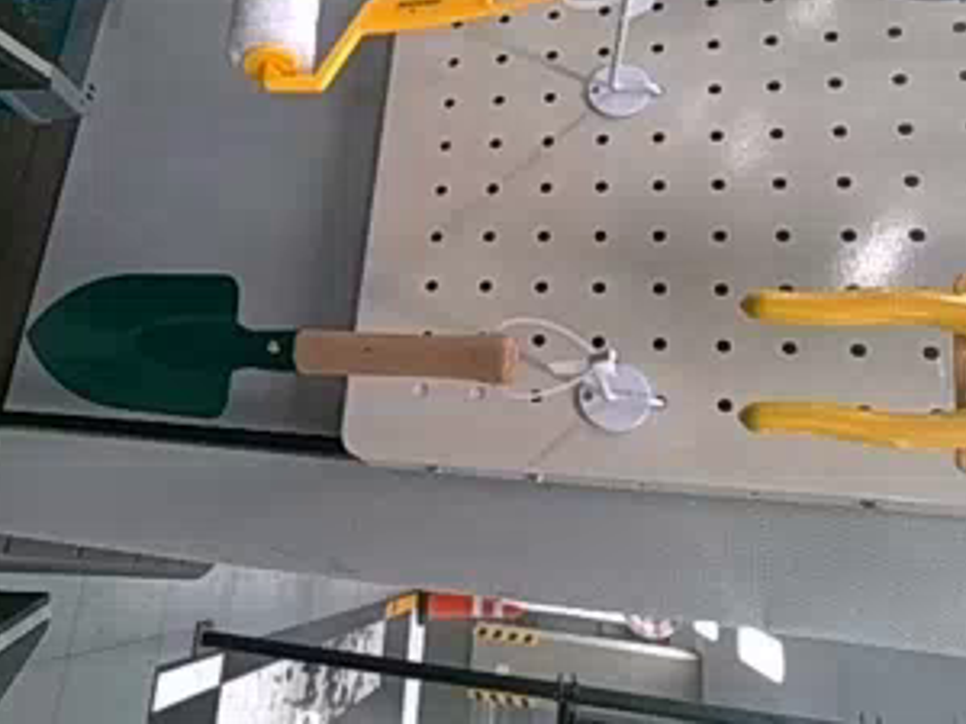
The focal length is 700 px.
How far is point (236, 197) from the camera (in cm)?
47.3
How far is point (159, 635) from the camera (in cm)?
198.3
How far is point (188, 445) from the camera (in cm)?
42.2
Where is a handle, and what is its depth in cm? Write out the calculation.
Pixel: (465, 358)
Opposite edges: (294, 354), (516, 359)
Size in the image = √((516 - 294)² + (359 - 354)²) = 222 px
True size ≈ 8.9 cm
Distance = focal length × true size / size in the image = 700 × 8.9 / 222 = 28.1 cm
